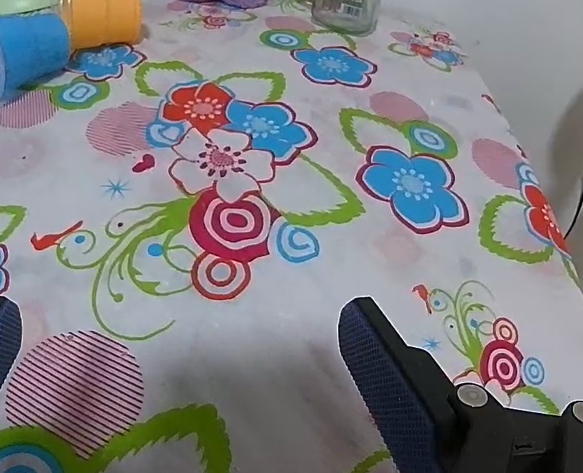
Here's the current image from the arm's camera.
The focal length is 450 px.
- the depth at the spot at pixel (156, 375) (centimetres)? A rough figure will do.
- 18 centimetres
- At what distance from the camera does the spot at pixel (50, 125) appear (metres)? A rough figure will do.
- 0.28 metres
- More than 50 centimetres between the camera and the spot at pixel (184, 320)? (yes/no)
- No
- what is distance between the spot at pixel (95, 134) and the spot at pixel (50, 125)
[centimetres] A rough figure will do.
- 4 centimetres
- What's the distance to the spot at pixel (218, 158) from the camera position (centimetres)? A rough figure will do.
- 28 centimetres
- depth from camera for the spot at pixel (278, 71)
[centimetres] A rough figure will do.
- 38 centimetres
